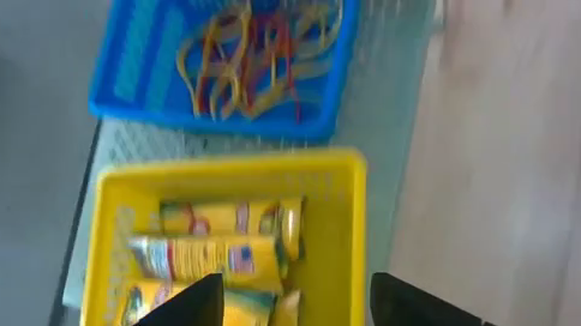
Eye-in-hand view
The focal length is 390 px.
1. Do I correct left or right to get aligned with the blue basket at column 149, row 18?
Left
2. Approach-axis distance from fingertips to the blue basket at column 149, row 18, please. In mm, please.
234 millimetres
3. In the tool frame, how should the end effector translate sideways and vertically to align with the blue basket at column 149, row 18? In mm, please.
99 millimetres left; 100 millimetres up
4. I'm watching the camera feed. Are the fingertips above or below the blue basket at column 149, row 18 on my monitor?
Below
